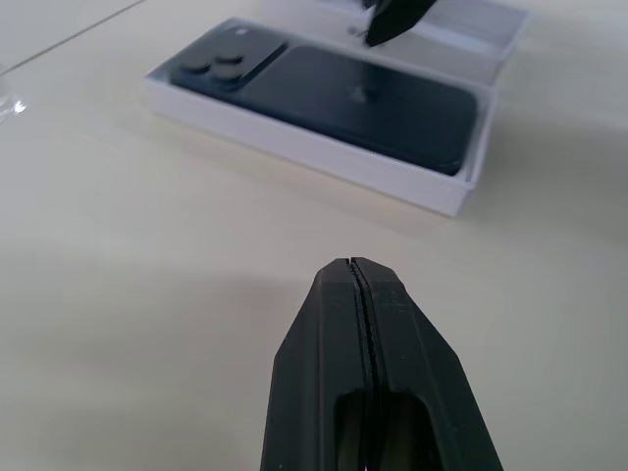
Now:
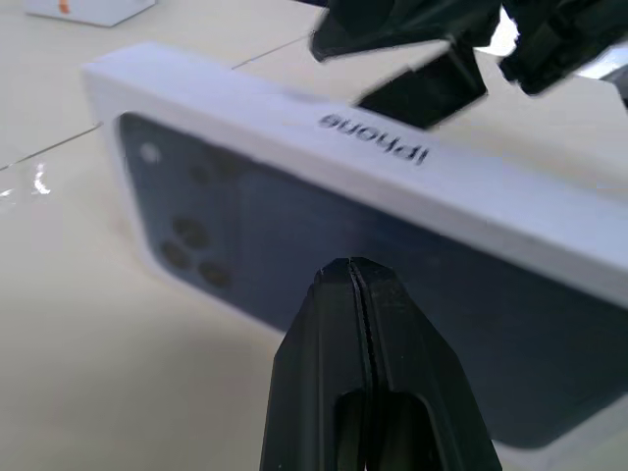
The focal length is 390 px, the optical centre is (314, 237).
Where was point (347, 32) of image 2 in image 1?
moved
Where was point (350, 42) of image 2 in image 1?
out of view
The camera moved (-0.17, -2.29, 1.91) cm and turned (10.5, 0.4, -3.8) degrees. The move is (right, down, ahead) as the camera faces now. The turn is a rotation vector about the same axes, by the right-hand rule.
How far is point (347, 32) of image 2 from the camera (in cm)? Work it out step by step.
Same point in image 1: it moved, so can't triangulate
Depth by eye ≈ 9.4 cm
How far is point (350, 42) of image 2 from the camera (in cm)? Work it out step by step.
Same point in image 1: out of view, so can't triangulate
Depth by eye ≈ 9.6 cm
